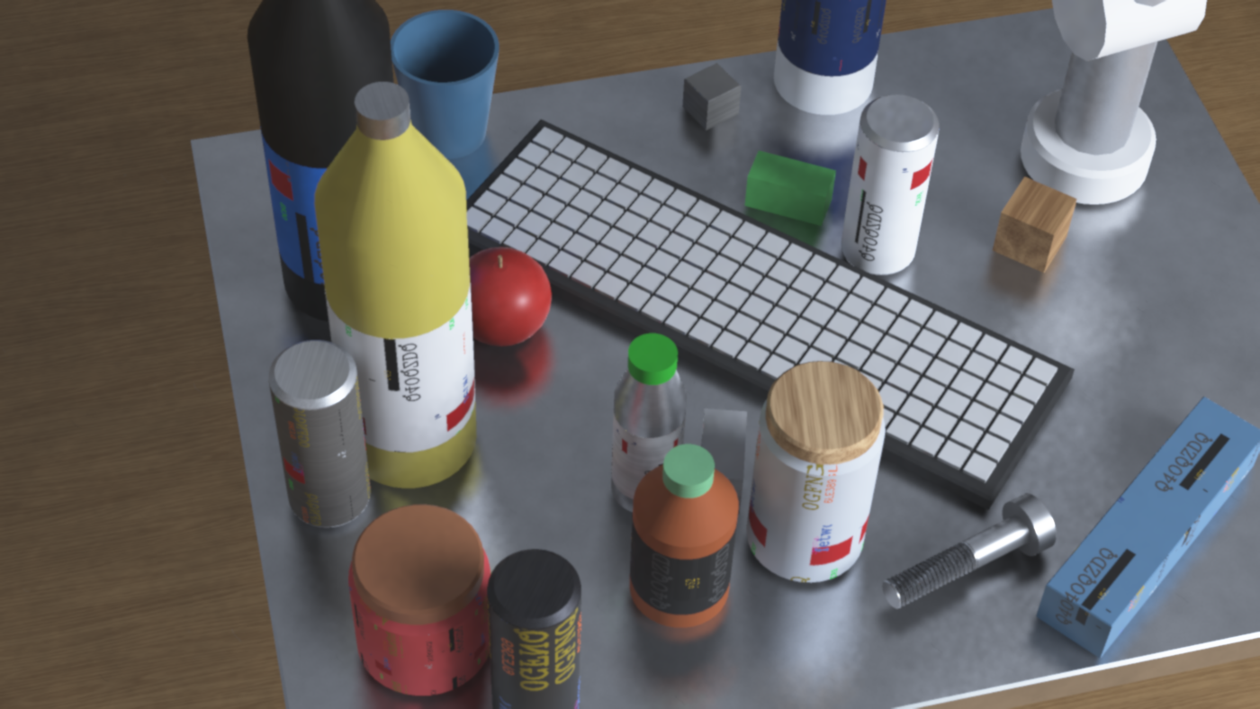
the keyboard seen at (766, 305) distance from the bolt seen at (977, 550) - 0.24 metres
the bottle seen at (645, 414) depth estimate - 1.35 metres
range offset the surface at (130, 390) behind the block seen at (711, 96) - 0.63 metres
camera range to the bolt seen at (977, 550) - 1.39 metres
measured depth of the keyboard seen at (766, 305) - 1.52 metres
the surface at (697, 475) depth (from camera) - 1.29 metres
